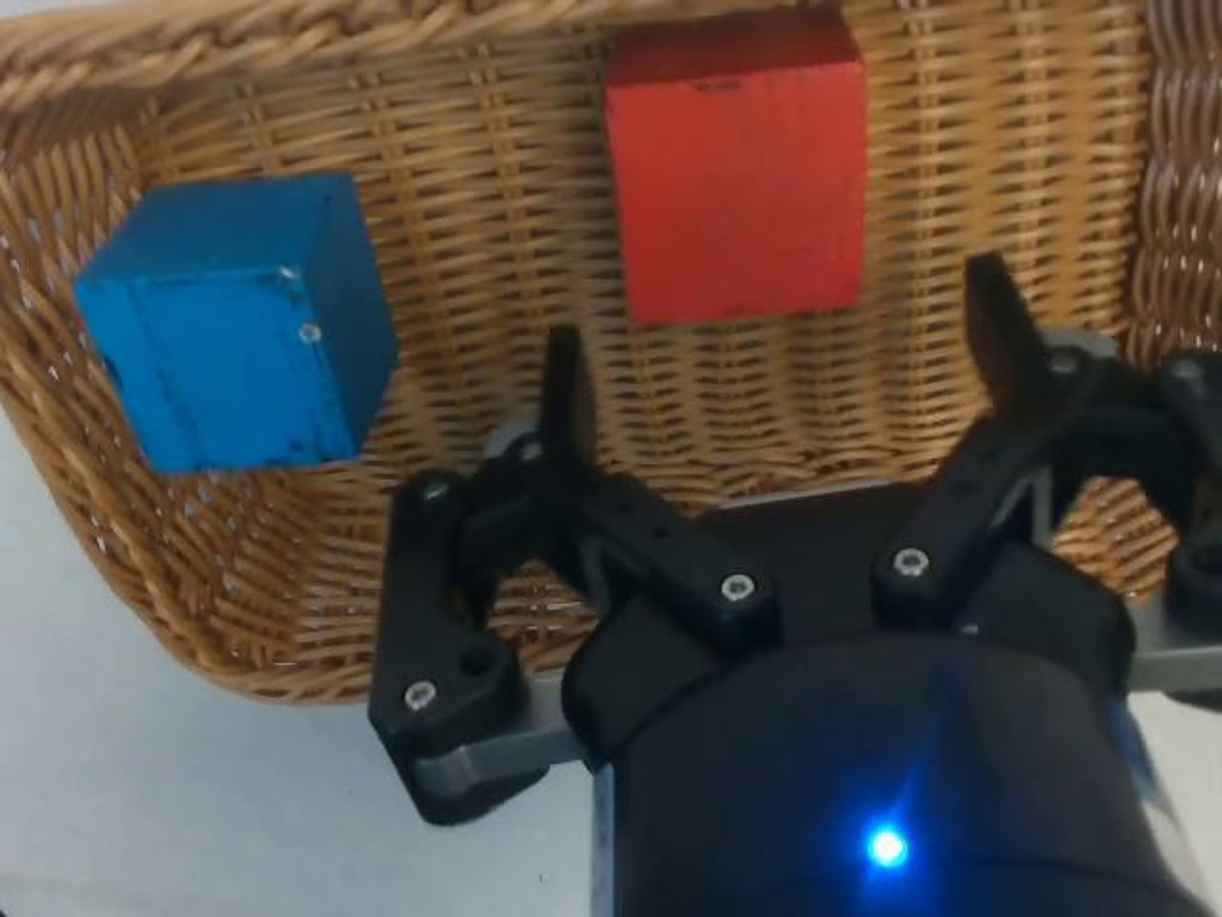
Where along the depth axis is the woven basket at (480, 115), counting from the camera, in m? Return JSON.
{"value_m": 0.273}
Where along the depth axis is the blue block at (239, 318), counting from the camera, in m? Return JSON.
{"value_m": 0.241}
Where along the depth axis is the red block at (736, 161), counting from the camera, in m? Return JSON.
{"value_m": 0.226}
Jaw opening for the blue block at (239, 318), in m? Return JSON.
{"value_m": 0.068}
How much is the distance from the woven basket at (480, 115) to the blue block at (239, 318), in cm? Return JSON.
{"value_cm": 7.6}
